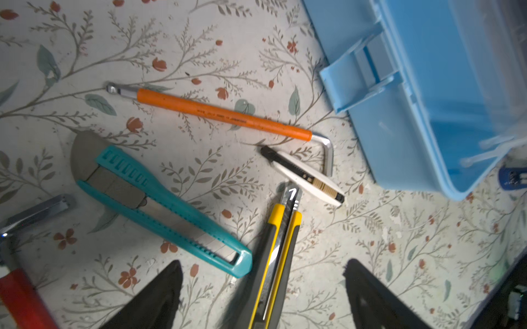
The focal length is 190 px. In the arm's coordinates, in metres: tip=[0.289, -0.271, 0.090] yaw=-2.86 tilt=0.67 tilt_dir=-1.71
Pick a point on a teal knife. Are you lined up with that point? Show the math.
Teal knife: at (159, 205)
Where the gripper would land if lowered straight down: (236, 239)
Offset right in the picture ≈ -0.060 m
Offset up in the picture ≈ 0.029 m
Picture right, in the arm's axes = (cos(yaw), sin(yaw)) = (cos(-2.86), sin(-2.86)) = (-0.961, -0.278)
Picture up, in the arm's axes = (-sin(yaw), cos(yaw)) = (0.278, -0.961)
Move = offset right · picture right + offset up · picture up = -0.060 · (-0.961, -0.278) + 0.029 · (0.278, -0.961) = (0.066, -0.011) m
Target = tip + move = (0.289, -0.271) + (0.066, -0.011) = (0.355, -0.282) m
Distance to move = √(0.066² + (-0.011)²) = 0.067 m
Lined up (within 0.02 m)? 0.067 ≥ 0.02, so no
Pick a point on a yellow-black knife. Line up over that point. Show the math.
Yellow-black knife: at (282, 242)
Where the gripper would land if lowered straight down: (236, 239)
Offset right in the picture ≈ 0.041 m
Offset up in the picture ≈ -0.005 m
Picture right, in the arm's axes = (cos(yaw), sin(yaw)) = (cos(-2.86), sin(-2.86)) = (-0.961, -0.278)
Picture up, in the arm's axes = (-sin(yaw), cos(yaw)) = (0.278, -0.961)
Move = offset right · picture right + offset up · picture up = 0.041 · (-0.961, -0.278) + (-0.005) · (0.278, -0.961) = (-0.041, -0.007) m
Target = tip + move = (0.289, -0.271) + (-0.041, -0.007) = (0.248, -0.278) m
Distance to move = √((-0.041)² + (-0.007)²) = 0.042 m
Lined up to begin with (within 0.02 m)? 0.042 ≥ 0.02, so no
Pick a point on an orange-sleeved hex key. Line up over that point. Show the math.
Orange-sleeved hex key: at (222, 114)
Where the gripper would land if lowered straight down: (236, 239)
Offset right in the picture ≈ -0.015 m
Offset up in the picture ≈ 0.101 m
Picture right, in the arm's axes = (cos(yaw), sin(yaw)) = (cos(-2.86), sin(-2.86)) = (-0.961, -0.278)
Picture up, in the arm's axes = (-sin(yaw), cos(yaw)) = (0.278, -0.961)
Move = offset right · picture right + offset up · picture up = -0.015 · (-0.961, -0.278) + 0.101 · (0.278, -0.961) = (0.042, -0.093) m
Target = tip + move = (0.289, -0.271) + (0.042, -0.093) = (0.331, -0.364) m
Distance to move = √(0.042² + (-0.093)²) = 0.102 m
Lined up to begin with (within 0.02 m)? 0.102 ≥ 0.02, so no
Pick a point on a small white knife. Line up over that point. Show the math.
Small white knife: at (305, 176)
Where the gripper would land if lowered straight down: (236, 239)
Offset right in the picture ≈ 0.067 m
Offset up in the picture ≈ 0.052 m
Picture right, in the arm's axes = (cos(yaw), sin(yaw)) = (cos(-2.86), sin(-2.86)) = (-0.961, -0.278)
Picture up, in the arm's axes = (-sin(yaw), cos(yaw)) = (0.278, -0.961)
Move = offset right · picture right + offset up · picture up = 0.067 · (-0.961, -0.278) + 0.052 · (0.278, -0.961) = (-0.050, -0.069) m
Target = tip + move = (0.289, -0.271) + (-0.050, -0.069) = (0.239, -0.340) m
Distance to move = √((-0.050)² + (-0.069)²) = 0.085 m
Lined up to begin with (within 0.02 m)? 0.085 ≥ 0.02, so no
